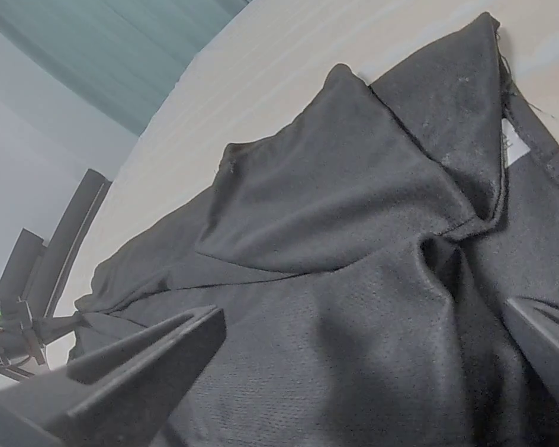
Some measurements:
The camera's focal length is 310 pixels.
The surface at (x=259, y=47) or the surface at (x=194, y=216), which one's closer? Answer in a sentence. That's the surface at (x=194, y=216).
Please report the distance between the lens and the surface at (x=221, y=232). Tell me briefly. About 21.9 centimeters from the camera.
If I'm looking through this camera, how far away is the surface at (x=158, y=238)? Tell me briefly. Close to 32.9 centimeters.
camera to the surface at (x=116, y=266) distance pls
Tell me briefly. Depth: 42.8 centimeters.
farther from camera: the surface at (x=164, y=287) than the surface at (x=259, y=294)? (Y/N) Y
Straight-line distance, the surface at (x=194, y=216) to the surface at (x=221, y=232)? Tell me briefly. Straight line: 6.6 centimeters.
